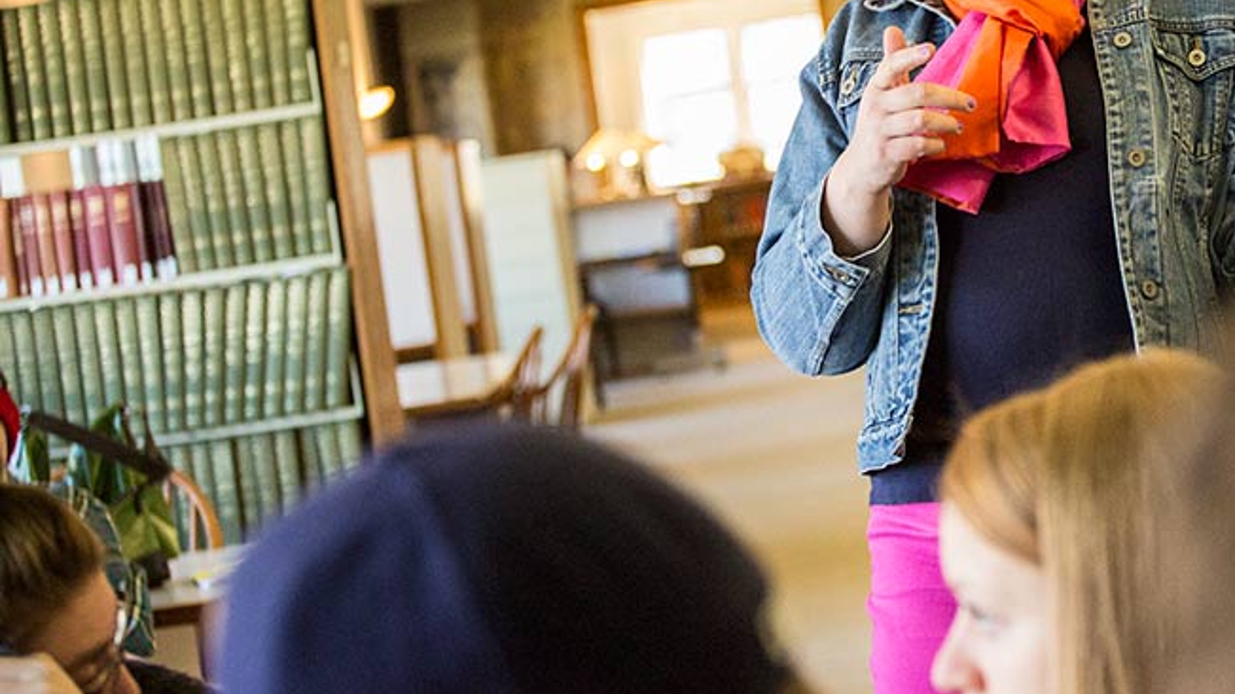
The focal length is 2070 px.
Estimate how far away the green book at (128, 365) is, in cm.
615.2
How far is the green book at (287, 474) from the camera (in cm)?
609.8
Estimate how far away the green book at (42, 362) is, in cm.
616.0
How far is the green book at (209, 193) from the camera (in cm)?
610.2
